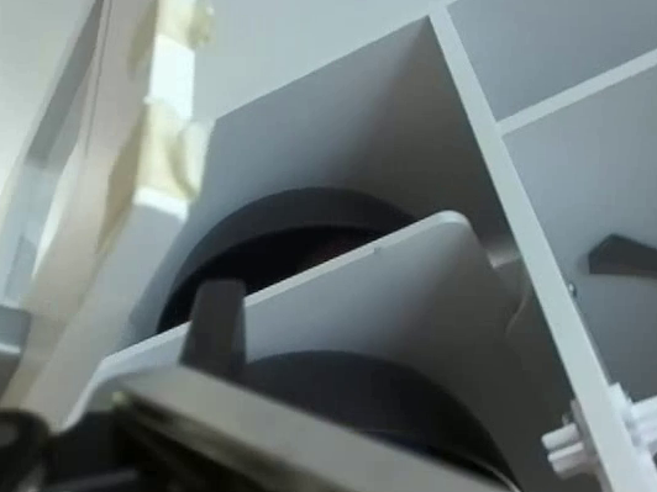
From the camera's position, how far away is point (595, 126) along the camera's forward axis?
354mm

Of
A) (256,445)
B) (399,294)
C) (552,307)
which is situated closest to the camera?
(256,445)

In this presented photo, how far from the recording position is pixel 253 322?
1.175ft

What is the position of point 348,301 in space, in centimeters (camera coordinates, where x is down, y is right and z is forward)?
(2.1, 0.8, 35.4)

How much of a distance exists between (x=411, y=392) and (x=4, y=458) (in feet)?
0.833

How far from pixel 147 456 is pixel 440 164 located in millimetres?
389

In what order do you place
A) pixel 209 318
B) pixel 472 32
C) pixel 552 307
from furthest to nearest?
pixel 472 32 > pixel 552 307 > pixel 209 318

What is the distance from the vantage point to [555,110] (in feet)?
1.144

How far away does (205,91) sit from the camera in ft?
1.742

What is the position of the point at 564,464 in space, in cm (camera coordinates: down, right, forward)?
(5.6, 6.1, 23.8)

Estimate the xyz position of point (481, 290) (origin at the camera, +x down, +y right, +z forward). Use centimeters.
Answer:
(1.7, 6.0, 35.8)

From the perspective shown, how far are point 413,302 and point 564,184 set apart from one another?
0.264ft

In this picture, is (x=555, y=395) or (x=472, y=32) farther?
(x=472, y=32)

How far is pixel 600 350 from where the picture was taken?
42.7cm

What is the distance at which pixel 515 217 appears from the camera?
1.002 ft

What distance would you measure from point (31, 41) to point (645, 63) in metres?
0.333

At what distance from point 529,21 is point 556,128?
111 mm

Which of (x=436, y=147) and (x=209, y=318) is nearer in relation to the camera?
(x=209, y=318)

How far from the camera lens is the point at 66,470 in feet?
0.352

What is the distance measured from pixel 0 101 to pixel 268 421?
0.478 m

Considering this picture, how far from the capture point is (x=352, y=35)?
0.514 metres

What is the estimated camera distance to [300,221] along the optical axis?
1.450 ft

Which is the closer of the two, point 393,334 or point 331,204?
point 393,334
